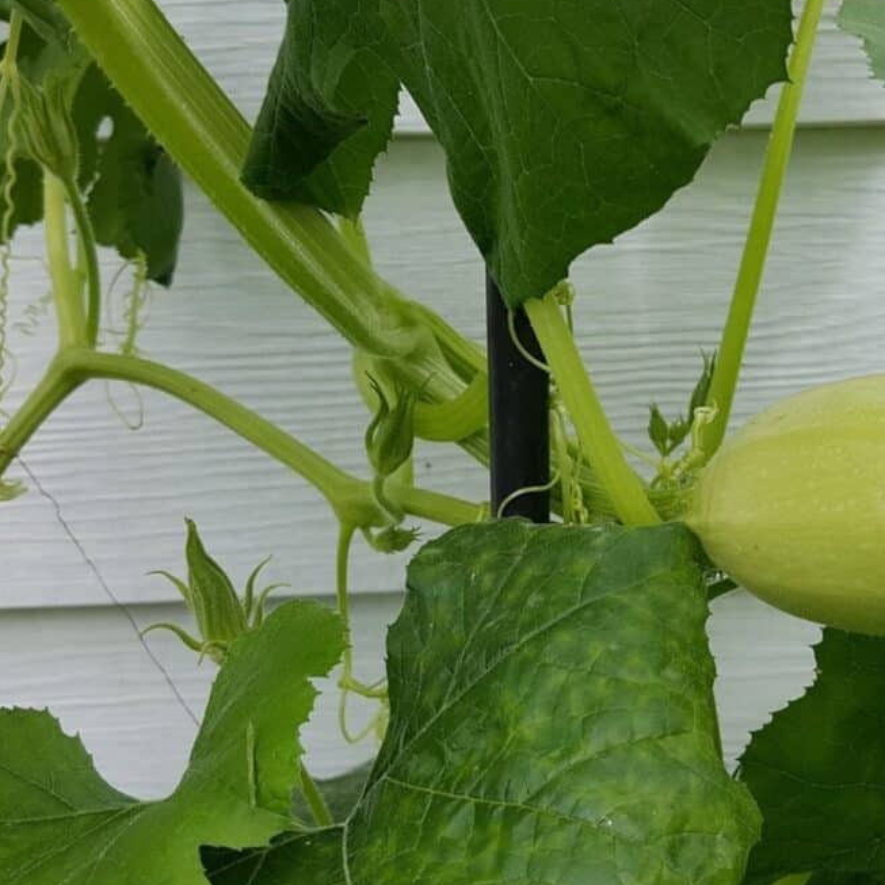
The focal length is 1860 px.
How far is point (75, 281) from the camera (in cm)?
70.6
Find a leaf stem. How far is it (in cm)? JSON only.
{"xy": [588, 415], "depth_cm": 52.8}
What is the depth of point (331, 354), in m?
0.815
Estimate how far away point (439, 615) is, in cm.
52.1
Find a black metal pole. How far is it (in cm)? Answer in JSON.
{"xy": [517, 414], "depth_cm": 53.8}
